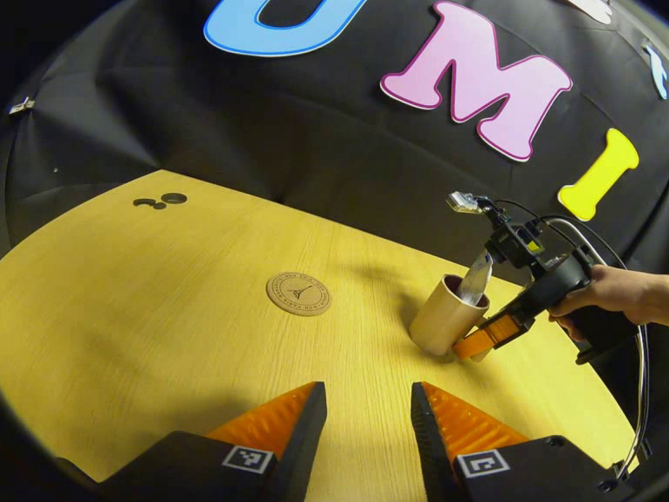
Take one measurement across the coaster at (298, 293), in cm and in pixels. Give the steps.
Actual size ≈ 9.3 cm
Opposite edges: (267, 283), (330, 304)
Apparent size = sqrt((330 - 267)^2 + (304 - 283)^2) = 66 px
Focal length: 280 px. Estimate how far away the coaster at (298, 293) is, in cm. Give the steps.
Depth = focal length * actual size / apparent size = 280 * 9.3 / 66 = 39.5 cm
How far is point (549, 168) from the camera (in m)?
0.523
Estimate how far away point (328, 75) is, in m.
0.384
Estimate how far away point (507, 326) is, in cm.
28.8
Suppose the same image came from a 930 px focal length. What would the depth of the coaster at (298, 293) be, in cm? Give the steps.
Depth = focal length * actual size / apparent size = 930 * 9.3 / 66 = 131.0 cm
